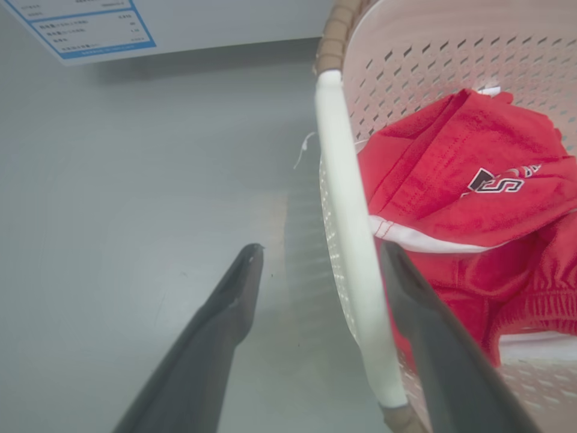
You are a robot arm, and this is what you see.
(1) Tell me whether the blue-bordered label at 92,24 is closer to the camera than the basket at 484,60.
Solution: No
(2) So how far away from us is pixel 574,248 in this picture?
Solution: Close to 14.3 centimetres.
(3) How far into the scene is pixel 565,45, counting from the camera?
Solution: Looks like 18.1 centimetres.
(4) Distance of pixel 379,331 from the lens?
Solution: The depth is 7.8 centimetres.
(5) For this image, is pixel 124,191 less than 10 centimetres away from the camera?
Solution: No
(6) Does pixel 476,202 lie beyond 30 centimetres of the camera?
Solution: No
